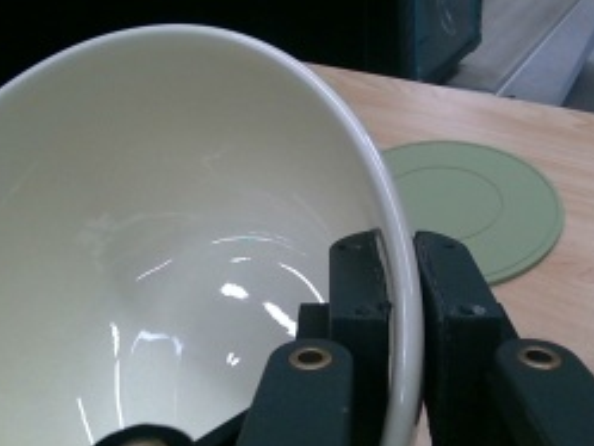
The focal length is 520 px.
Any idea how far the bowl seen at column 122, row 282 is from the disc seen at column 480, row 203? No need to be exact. 240 millimetres
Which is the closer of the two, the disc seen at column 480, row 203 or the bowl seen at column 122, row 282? the bowl
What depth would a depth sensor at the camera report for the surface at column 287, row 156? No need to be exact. 158 millimetres
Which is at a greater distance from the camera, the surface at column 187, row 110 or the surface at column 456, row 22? the surface at column 456, row 22
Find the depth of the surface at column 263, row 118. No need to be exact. 153 millimetres
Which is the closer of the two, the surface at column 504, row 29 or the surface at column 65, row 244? the surface at column 65, row 244
